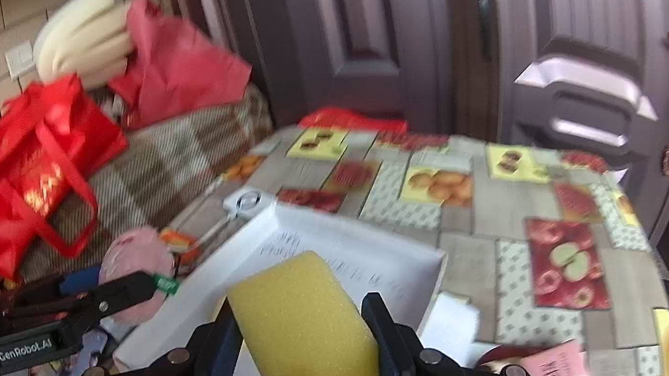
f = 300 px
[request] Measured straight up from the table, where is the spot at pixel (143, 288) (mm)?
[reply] 169
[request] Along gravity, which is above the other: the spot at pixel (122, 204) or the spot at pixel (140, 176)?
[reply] spot at pixel (140, 176)
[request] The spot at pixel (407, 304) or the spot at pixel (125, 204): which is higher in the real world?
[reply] spot at pixel (125, 204)
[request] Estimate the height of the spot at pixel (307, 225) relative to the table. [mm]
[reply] 19
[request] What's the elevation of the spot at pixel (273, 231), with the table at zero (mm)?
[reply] 0
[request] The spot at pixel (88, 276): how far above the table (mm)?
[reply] 161
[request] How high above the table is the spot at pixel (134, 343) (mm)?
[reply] 32
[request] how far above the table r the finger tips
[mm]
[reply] 172
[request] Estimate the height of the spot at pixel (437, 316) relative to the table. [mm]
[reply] 29
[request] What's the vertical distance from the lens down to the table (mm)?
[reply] 282
